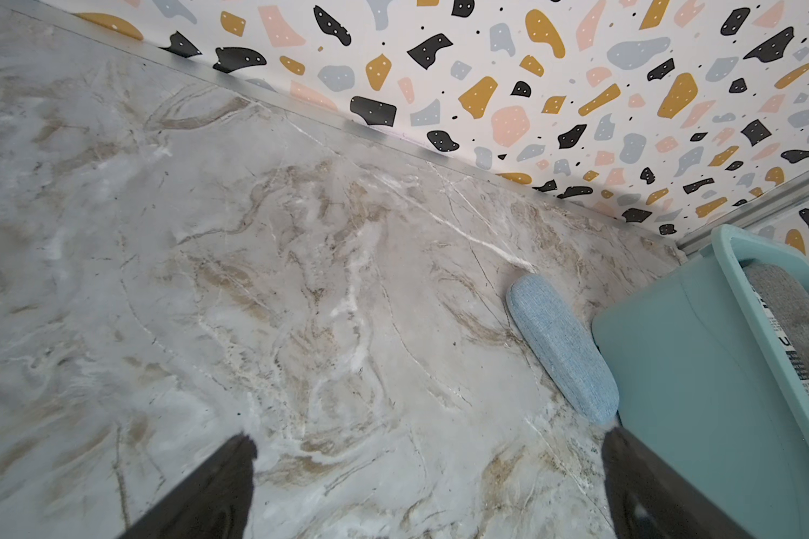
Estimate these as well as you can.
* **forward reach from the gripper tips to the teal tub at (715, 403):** 15.7 cm
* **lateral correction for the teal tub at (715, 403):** right
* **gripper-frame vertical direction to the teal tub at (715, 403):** down
